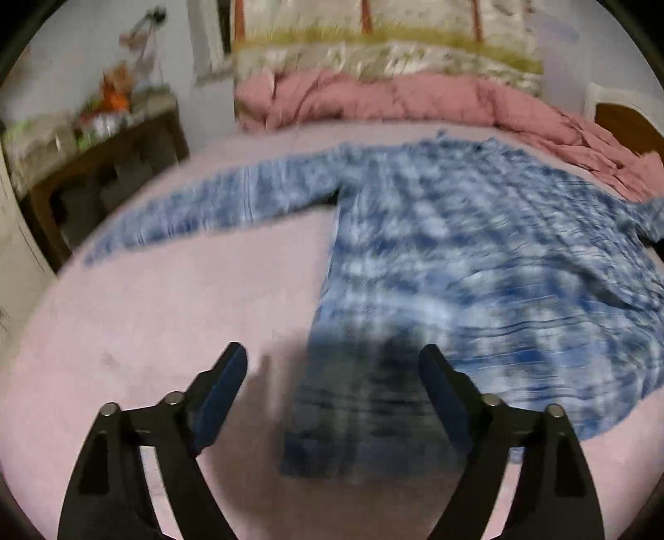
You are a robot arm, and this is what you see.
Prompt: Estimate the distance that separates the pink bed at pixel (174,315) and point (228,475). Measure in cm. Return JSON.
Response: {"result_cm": 13.7}

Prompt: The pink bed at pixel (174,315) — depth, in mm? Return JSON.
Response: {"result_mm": 185}

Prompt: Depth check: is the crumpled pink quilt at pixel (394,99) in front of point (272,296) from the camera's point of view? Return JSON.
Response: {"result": false}

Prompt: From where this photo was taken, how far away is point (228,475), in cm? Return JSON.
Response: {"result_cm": 9.9}

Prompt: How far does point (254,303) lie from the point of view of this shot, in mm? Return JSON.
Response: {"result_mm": 189}

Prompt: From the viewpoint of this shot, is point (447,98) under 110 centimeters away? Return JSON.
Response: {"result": true}

